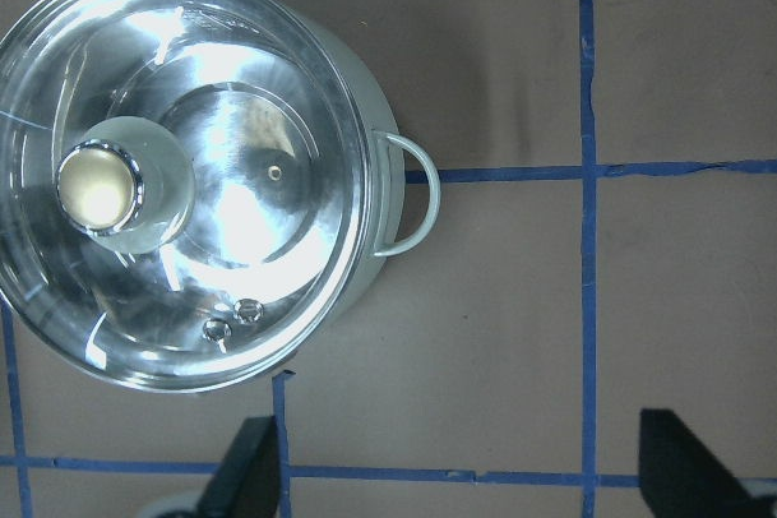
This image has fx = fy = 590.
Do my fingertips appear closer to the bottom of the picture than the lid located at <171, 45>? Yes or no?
Yes.
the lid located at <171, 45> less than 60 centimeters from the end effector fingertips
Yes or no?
Yes.
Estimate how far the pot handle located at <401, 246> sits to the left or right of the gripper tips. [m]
0.018 to the left
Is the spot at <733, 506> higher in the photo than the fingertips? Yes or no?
No.
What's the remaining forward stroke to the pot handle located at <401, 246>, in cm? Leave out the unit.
17.8
